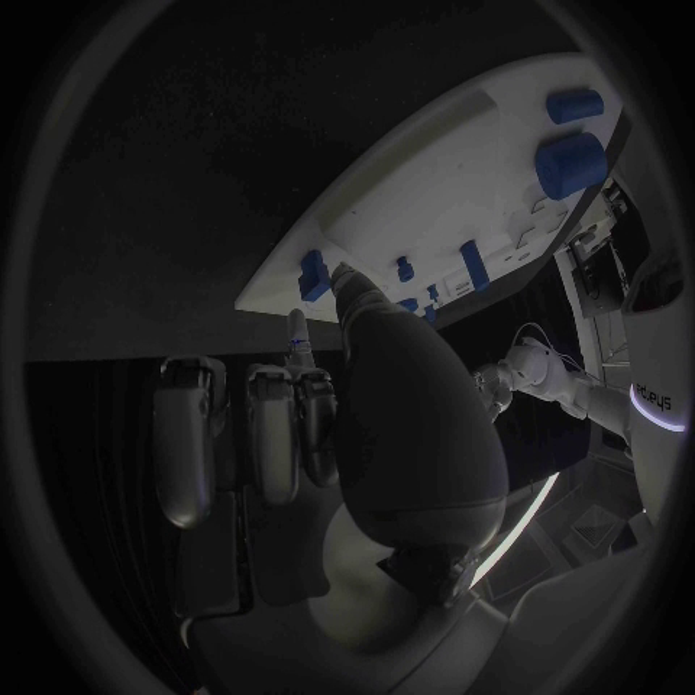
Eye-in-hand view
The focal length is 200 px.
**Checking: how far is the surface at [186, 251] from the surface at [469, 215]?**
204 mm.

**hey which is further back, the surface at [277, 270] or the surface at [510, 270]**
The surface at [510, 270].

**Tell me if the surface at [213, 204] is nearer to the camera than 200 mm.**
Yes.

